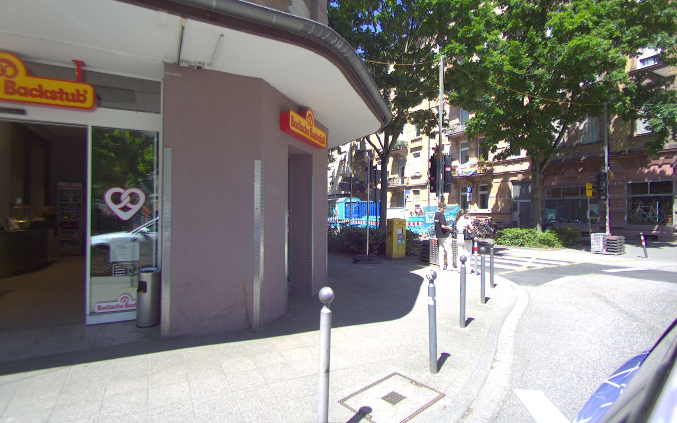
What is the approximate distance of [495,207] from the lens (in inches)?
1030

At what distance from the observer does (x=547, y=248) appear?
15.5 m

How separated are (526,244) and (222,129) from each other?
16408 mm

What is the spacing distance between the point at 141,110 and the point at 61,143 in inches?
40.6

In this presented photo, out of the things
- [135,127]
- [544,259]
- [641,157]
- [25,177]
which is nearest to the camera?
[135,127]

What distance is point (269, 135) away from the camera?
482 centimetres

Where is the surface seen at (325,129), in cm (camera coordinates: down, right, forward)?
(-154, -17, 715)

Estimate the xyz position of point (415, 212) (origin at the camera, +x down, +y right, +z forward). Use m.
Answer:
(0.39, 7.43, 31.74)

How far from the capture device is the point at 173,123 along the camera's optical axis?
383 cm

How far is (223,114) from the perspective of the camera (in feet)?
13.3

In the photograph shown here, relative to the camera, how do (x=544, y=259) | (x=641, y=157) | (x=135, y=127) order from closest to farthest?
(x=135, y=127)
(x=544, y=259)
(x=641, y=157)

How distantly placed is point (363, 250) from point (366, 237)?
1.75 feet

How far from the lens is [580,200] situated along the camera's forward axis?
68.7 ft

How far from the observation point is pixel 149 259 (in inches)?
146

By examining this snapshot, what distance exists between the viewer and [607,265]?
981 centimetres

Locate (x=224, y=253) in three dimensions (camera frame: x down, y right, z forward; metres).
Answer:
(0.52, -1.27, 4.05)

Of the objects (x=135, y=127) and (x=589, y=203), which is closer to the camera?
(x=135, y=127)

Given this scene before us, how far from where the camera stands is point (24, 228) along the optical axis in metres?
7.40

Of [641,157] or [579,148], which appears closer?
[641,157]

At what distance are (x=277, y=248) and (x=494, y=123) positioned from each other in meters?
15.2

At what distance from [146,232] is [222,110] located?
1543mm

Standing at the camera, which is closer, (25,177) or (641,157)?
(25,177)

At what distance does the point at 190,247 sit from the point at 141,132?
4.22ft
